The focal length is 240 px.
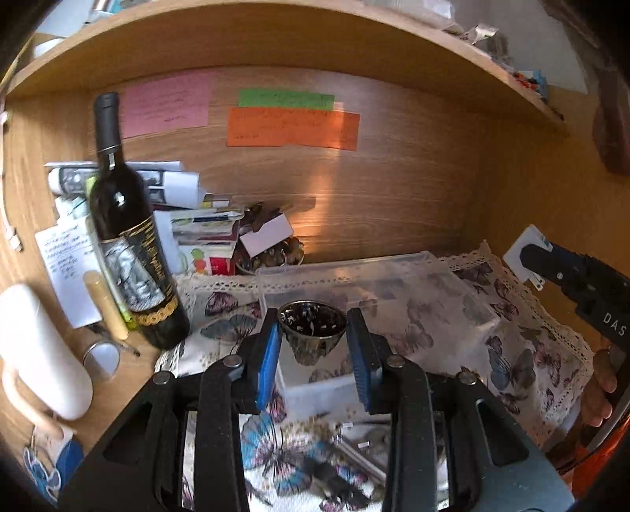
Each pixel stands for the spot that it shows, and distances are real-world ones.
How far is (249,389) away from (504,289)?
51.0 cm

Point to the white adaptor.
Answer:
(515, 258)

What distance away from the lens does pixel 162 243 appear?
0.763 feet

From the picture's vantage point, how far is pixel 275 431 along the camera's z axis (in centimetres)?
17.6

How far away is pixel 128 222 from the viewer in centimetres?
16.5

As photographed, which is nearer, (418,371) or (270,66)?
(418,371)

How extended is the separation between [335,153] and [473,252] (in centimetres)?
36.2

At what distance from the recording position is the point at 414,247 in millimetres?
500

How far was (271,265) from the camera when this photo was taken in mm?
334

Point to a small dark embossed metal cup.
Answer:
[312,331]

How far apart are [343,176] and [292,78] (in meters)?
0.182

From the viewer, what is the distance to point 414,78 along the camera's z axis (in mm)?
250

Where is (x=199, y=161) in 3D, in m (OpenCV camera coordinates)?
(-0.175, -0.142, 0.316)

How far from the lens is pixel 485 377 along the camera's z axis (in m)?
0.222

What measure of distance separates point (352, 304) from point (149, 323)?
26.7 cm

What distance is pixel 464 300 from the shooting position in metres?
0.352

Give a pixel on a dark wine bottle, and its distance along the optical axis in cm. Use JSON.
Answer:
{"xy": [130, 236], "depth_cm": 16.9}

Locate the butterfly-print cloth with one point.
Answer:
[524,355]

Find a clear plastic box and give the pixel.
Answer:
(374, 292)

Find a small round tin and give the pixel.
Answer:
(101, 357)

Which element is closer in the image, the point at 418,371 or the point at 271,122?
the point at 418,371

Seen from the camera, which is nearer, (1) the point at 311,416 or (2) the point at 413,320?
(1) the point at 311,416

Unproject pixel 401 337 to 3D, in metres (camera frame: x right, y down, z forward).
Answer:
(0.112, 0.106, 0.287)
